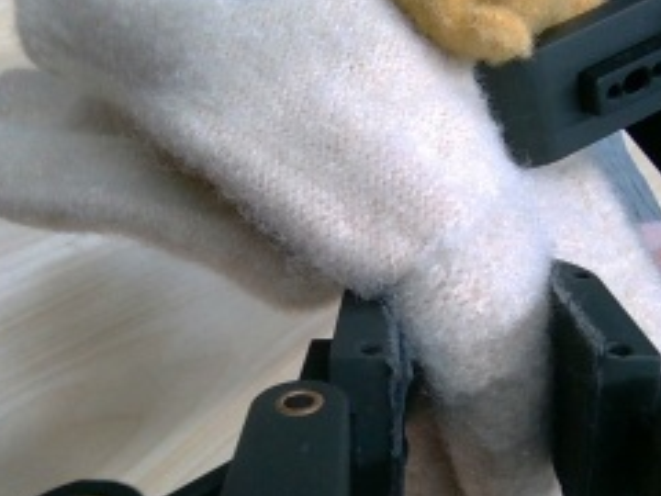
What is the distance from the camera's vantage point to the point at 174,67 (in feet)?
0.30

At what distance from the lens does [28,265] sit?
24.7cm

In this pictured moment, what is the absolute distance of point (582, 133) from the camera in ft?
0.38

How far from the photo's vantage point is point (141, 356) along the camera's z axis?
0.25 meters

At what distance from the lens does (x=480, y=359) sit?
8.3 cm

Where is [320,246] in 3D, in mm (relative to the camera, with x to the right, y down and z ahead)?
(-1, 0, 85)

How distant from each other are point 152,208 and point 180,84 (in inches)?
0.76

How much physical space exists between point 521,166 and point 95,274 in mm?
194

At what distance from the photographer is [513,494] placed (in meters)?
0.09

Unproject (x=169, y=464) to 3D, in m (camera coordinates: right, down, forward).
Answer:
(-0.059, 0.081, 0.230)

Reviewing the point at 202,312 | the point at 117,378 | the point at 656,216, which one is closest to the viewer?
the point at 117,378

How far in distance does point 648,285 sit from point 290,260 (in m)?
0.08

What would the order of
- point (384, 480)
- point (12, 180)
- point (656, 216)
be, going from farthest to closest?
point (656, 216) > point (12, 180) > point (384, 480)

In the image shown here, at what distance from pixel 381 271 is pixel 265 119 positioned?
2.6 centimetres

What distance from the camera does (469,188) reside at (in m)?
0.09

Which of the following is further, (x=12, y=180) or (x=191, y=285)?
(x=191, y=285)

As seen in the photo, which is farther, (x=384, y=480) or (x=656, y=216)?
(x=656, y=216)

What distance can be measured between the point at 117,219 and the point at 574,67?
0.08 metres

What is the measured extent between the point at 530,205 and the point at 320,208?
0.132 ft

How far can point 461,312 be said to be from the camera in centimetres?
8.3

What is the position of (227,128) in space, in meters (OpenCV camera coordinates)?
(-0.014, -0.016, 0.084)

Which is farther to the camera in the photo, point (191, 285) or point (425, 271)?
point (191, 285)

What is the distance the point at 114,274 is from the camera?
25.9 centimetres
